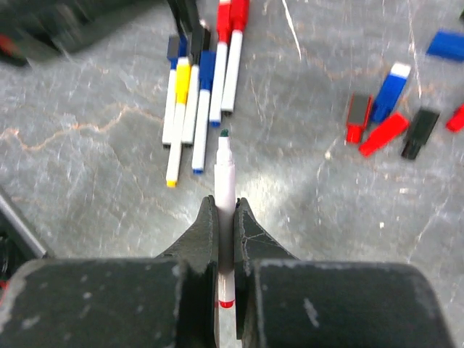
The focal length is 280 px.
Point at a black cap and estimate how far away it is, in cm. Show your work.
Pixel: (424, 121)
Endpoints: (406, 158), (430, 110)
Size in pixels = sqrt((430 - 406)^2 + (158 - 110)^2) = 54 px
Actual size ≈ 3.3 cm
Depth = focal length * actual size / size in pixels = 280 * 3.3 / 54 = 17.1 cm
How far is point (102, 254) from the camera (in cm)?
27.2
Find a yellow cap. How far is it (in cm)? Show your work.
Pixel: (183, 72)
Endpoints: (181, 103), (184, 58)
Size in pixels = sqrt((184 - 181)^2 + (103 - 58)^2) = 45 px
Actual size ≈ 4.0 cm
Depth = focal length * actual size / size in pixels = 280 * 4.0 / 45 = 24.9 cm
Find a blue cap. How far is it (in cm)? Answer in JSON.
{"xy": [446, 45], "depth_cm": 17.9}
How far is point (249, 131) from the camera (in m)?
0.232
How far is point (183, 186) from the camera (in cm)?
24.8
